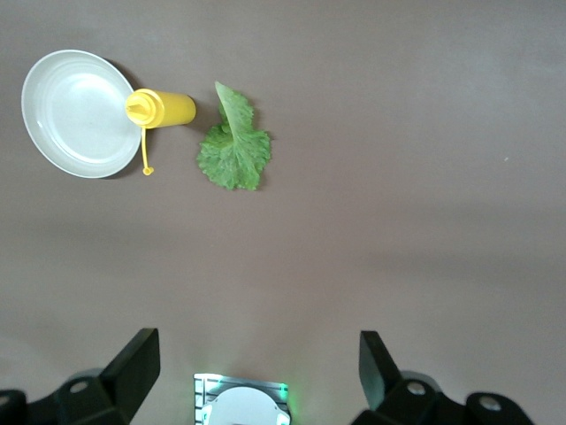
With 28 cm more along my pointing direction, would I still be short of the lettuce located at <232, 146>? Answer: Yep.
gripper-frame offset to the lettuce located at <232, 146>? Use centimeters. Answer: Move the gripper 7.0 cm to the left, 12.2 cm up and 40.1 cm forward.
